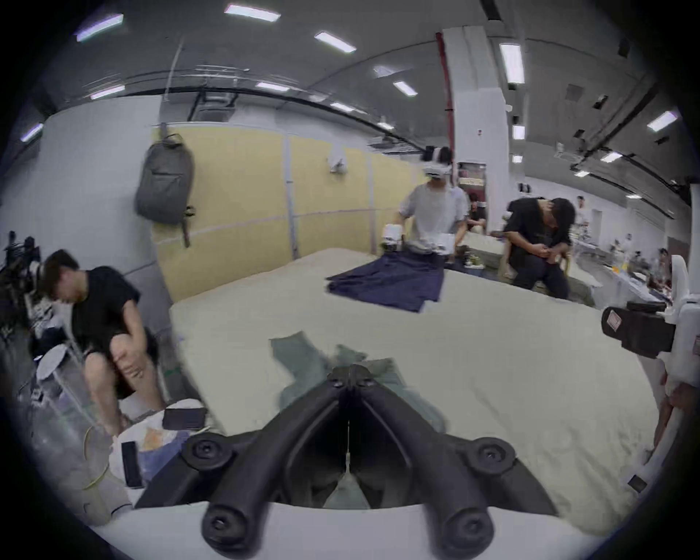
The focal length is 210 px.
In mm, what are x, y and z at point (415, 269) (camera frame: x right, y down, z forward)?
(352, -59, 1078)

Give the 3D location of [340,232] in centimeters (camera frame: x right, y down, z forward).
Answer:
(-8.8, -43.2, 182.5)

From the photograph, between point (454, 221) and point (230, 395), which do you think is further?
point (454, 221)

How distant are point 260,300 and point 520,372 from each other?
94.7 centimetres

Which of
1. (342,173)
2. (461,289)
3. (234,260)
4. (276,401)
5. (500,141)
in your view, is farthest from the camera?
(500,141)

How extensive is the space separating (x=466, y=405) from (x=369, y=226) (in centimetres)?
193.1

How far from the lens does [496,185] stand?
291.8cm

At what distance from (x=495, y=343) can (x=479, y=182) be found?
12.287 ft

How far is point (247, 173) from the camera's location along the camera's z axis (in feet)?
3.658

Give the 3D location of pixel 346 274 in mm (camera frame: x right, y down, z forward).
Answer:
(-20, -32, 1048)

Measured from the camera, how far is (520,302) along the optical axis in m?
0.708

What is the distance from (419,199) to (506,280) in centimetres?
91.3

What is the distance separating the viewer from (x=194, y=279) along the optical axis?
3.354 feet

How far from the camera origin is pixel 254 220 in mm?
1244

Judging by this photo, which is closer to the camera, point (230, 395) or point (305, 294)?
point (230, 395)

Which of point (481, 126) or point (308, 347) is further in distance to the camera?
point (481, 126)

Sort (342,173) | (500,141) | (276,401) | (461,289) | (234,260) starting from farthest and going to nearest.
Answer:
(500,141) → (342,173) → (234,260) → (461,289) → (276,401)

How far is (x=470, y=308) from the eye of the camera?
2.295 feet

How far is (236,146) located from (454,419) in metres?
1.595

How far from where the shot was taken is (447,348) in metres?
0.513

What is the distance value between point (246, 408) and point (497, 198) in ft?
14.108

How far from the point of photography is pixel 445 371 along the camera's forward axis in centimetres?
44.2

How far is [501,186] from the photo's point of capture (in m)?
2.884
